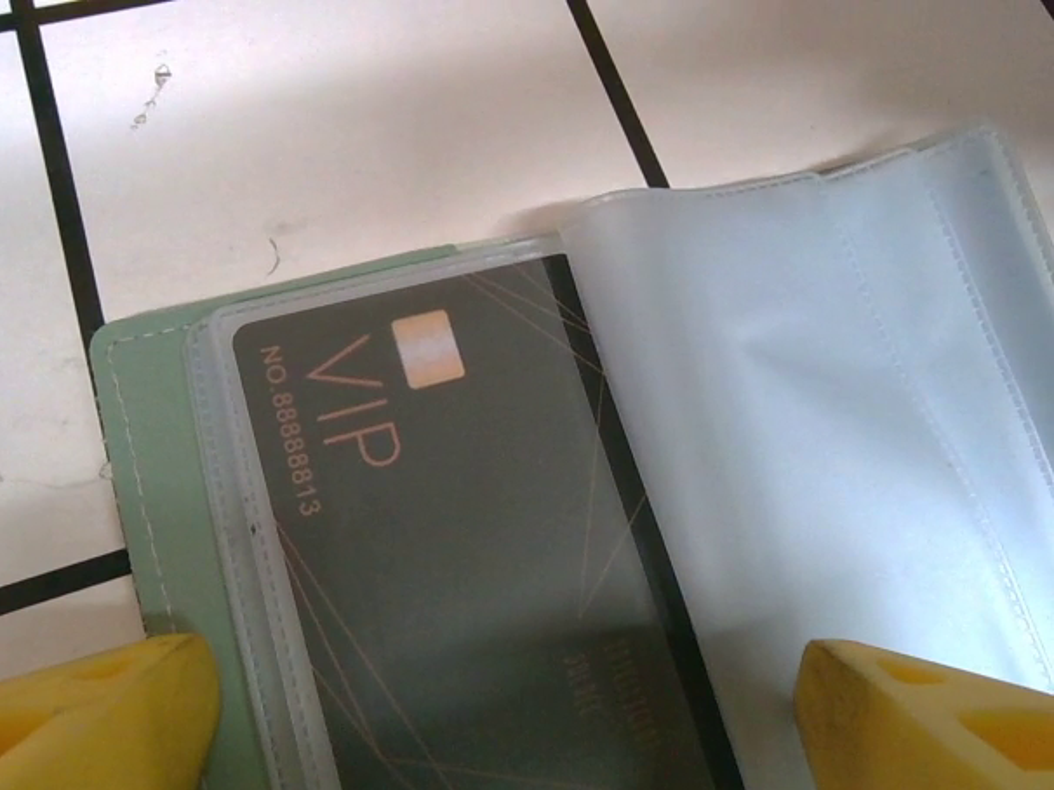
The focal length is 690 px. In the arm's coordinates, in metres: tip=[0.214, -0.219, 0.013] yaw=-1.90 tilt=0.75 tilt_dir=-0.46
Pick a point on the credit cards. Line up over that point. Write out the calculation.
Credit cards: at (463, 592)
Spot straight below the gripper: (503, 671)
Error right in the picture: about -0.005 m
Error up in the picture: about 0.010 m
Picture right, in the arm's axes = (cos(yaw), sin(yaw)) = (cos(-1.90), sin(-1.90)) = (-0.323, -0.946)
Picture up, in the arm's axes = (-sin(yaw), cos(yaw)) = (0.946, -0.323)
Move = error right * picture right + error up * picture up = -0.005 * (-0.323, -0.946) + 0.010 * (0.946, -0.323) = (0.011, 0.001) m
Target = tip + move = (0.214, -0.219) + (0.011, 0.001) = (0.225, -0.218) m
Length of the move = sqrt(0.011^2 + 0.001^2) = 0.011 m
Lined up before moving (within 0.02 m)? 0.011 < 0.02, so yes
